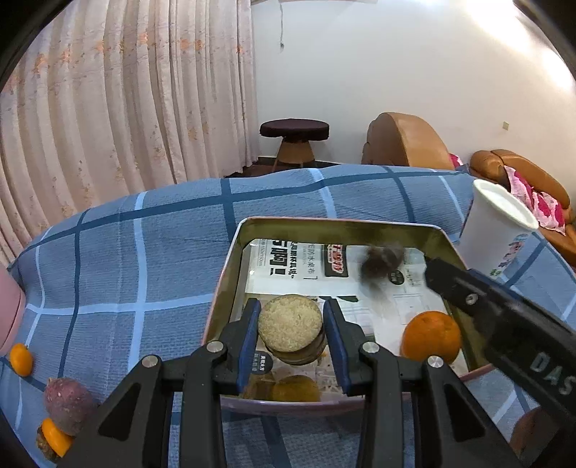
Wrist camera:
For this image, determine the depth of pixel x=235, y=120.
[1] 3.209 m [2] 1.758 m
2

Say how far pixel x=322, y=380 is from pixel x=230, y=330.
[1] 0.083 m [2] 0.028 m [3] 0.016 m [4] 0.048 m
1

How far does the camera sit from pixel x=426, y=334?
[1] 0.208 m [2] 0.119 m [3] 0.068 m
2

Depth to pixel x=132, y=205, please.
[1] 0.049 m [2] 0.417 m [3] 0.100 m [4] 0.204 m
4

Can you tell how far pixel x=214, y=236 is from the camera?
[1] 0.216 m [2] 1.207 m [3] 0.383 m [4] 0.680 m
1

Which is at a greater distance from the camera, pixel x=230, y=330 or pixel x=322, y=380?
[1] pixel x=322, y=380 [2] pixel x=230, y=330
1

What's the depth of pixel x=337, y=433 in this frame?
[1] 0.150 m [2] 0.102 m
2

